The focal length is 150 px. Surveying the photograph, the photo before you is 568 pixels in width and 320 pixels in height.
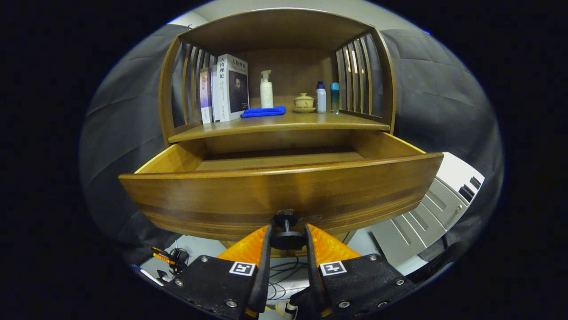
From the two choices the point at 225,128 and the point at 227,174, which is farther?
the point at 225,128

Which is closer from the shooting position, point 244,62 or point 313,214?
point 313,214

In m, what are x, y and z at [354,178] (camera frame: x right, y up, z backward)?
(0.070, -0.016, -0.142)

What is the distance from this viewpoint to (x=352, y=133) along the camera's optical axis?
42.7 cm

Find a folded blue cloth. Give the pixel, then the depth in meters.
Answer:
(263, 112), 0.427 meters

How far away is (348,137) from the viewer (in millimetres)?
444

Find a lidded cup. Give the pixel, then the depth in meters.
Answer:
(304,102), 0.441 meters

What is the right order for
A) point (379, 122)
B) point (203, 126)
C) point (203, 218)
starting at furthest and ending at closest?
point (203, 126), point (379, 122), point (203, 218)

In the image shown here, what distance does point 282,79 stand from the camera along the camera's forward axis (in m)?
0.497

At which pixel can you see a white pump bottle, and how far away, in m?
(266, 91), 0.433 m

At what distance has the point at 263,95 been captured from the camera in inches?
17.38

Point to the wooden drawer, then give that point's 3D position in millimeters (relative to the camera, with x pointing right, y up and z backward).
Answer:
(284,195), at (-4, -34, -143)

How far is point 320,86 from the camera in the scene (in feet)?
1.404

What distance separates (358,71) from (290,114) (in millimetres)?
288

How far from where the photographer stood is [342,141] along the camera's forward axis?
0.453 metres

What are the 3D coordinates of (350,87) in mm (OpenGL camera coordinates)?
(228, 328, -425)

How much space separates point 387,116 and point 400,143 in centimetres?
9.2

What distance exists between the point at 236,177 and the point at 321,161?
0.264 m

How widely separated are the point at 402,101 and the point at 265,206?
1.157 metres

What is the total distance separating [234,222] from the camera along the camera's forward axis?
0.158 meters

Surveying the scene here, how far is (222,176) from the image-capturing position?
130 mm

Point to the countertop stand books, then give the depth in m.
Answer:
(230,89), 0.361 m
